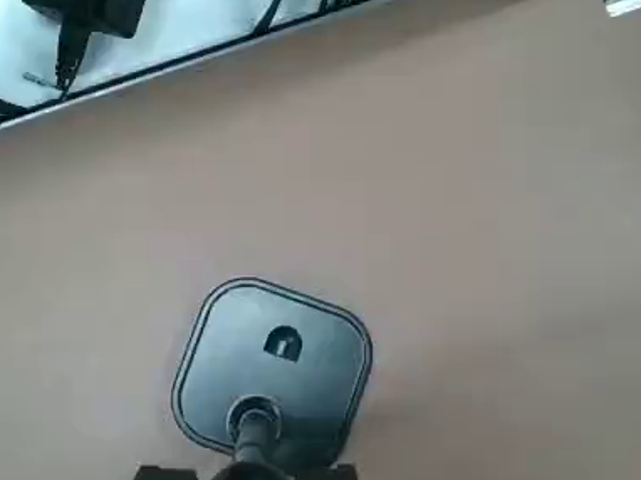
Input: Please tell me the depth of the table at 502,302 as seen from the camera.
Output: approximately 48.3 centimetres
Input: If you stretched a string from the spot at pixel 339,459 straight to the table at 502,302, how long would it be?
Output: approximately 16.5 centimetres
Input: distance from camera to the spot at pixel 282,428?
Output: approximately 43.4 centimetres
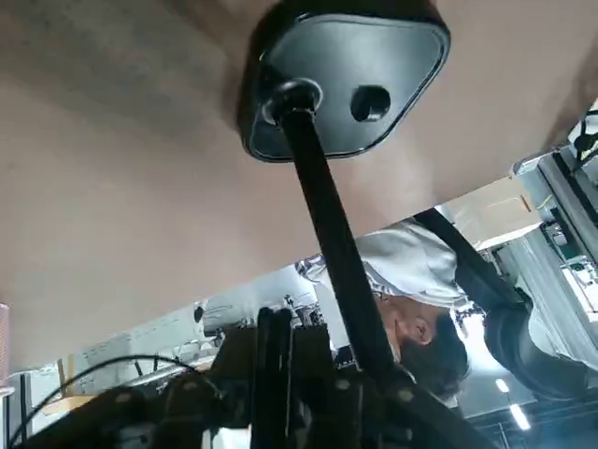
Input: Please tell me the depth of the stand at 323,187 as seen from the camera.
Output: approximately 19.6 centimetres
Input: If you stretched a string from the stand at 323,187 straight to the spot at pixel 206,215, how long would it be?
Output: approximately 20.2 centimetres
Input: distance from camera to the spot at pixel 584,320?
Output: approximately 406.9 centimetres
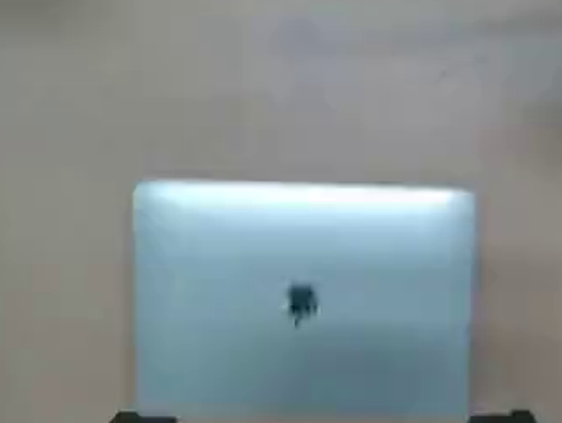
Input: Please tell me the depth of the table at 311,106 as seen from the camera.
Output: approximately 59.3 centimetres
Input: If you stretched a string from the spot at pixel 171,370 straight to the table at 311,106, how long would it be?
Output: approximately 27.6 centimetres
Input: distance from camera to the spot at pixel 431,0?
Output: approximately 56.8 centimetres
